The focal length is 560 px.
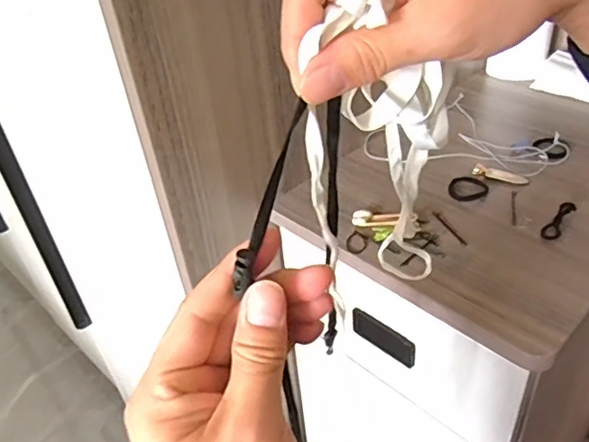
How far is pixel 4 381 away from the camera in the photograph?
1344 mm

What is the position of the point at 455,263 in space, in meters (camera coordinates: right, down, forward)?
(0.138, 0.037, 0.477)

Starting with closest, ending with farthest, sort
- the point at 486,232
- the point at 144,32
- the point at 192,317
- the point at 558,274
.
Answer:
the point at 192,317 < the point at 144,32 < the point at 558,274 < the point at 486,232

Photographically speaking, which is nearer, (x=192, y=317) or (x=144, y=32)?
(x=192, y=317)

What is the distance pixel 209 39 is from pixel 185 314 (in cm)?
26.9

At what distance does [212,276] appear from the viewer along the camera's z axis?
25.9cm

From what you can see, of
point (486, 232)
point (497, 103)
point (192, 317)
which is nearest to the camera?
point (192, 317)

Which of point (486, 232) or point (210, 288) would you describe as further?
point (486, 232)

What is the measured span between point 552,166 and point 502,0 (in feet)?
1.313

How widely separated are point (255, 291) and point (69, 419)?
3.877ft

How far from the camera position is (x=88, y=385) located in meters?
1.322

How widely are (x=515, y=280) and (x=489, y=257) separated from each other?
1.32 inches

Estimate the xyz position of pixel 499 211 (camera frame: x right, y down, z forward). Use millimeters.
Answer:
(196, -9, 528)

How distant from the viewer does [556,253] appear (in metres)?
0.480

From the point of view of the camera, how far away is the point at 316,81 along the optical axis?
0.250m

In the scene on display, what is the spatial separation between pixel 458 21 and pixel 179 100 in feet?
0.873

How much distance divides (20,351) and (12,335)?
6.3 cm

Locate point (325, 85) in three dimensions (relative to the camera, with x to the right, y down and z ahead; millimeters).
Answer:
(14, -61, 252)

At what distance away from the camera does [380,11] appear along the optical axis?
0.234 metres

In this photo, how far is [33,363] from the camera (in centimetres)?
138.3

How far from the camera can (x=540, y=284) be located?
452 mm

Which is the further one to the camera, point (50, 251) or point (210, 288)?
point (50, 251)

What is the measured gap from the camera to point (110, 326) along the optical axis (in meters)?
0.999
